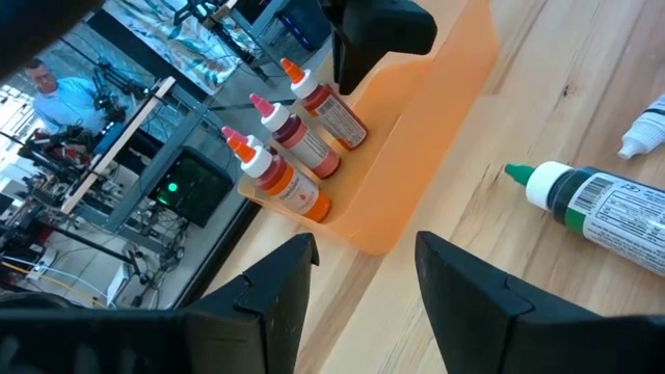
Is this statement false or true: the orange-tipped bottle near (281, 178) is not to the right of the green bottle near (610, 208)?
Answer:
true
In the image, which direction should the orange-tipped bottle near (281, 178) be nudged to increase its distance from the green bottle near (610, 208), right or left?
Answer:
left
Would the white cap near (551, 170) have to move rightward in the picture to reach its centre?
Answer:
no
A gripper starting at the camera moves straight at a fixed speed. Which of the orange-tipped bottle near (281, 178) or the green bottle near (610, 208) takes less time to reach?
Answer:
the green bottle
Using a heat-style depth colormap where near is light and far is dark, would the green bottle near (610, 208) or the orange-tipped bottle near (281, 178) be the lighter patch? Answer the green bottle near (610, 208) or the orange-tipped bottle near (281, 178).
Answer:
the green bottle
